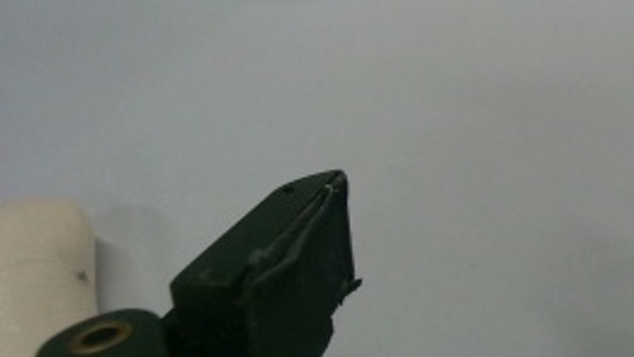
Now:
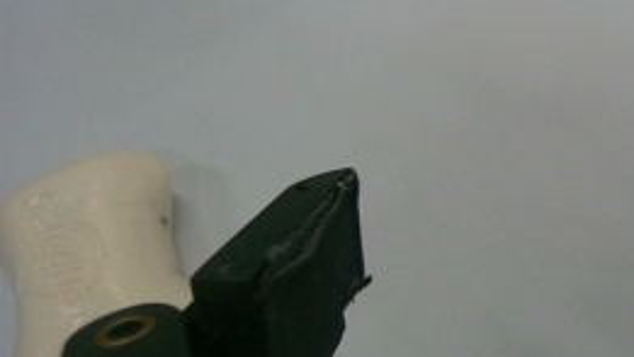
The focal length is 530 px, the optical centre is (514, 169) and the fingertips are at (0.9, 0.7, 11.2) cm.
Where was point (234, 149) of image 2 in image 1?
[172, 183]
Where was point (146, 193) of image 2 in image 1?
[58, 246]
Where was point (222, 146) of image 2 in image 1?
[158, 182]
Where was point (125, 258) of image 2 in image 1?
[25, 330]
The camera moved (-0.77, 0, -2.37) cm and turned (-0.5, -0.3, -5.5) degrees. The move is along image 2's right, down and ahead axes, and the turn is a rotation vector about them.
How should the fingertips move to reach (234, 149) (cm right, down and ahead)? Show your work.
In image 1: (172, 183)
Lens distortion: small
Without the rotation = (172, 183) rotated by (0.5, 0.3, 5.5) degrees = (176, 146)
Parallax in x = 176 - 234 = -58 px
Pixels from centre = 176 - 514 = -338 px
Depth = (focal length × move right - pixels from centre × move ahead) / parallax = (530 × (-0.77) - (-338) × (-2.37)) / (-58) = (-408.1 - 801.06) / (-58) = -1209.16 / (-58) = 20.8 cm
Right of the camera = (x - centre x) × depth / focal length = (234 - 514) × 20.8 / 530 = -11.0 cm
Down from the camera = (y - centre y) × depth / focal length = (149 - 169) × 20.8 / 530 = -0.8 cm
From the fingertips = (right, down, depth) - fingertips = (-11.0, -0.8, 20.8) - (0.9, 0.7, 11.2) = (-11.9, -1.5, 9.6) cm
Is that point where the fingertips would close? no
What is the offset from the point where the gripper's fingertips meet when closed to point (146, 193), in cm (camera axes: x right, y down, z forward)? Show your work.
In image 1: (58, 246)
Lens distortion: small
Without the rotation = (58, 246) rotated by (0.5, 0.3, 5.5) degrees = (58, 197)
Parallax in x = 58 - 146 = -88 px
Pixels from centre = 58 - 514 = -456 px
Depth = (focal length × move right - pixels from centre × move ahead) / parallax = (530 × (-0.77) - (-456) × (-2.37)) / (-88) = (-408.1 - 1080.72) / (-88) = -1488.82 / (-88) = 16.9 cm
Right of the camera = (x - centre x) × depth / focal length = (146 - 514) × 16.9 / 530 = -11.7 cm
Down from the camera = (y - centre y) × depth / focal length = (193 - 169) × 16.9 / 530 = 0.8 cm
From the fingertips = (right, down, depth) - fingertips = (-11.7, 0.8, 16.9) - (0.9, 0.7, 11.2) = (-12.6, 0.1, 5.7) cm
Is that point where the fingertips would close? no
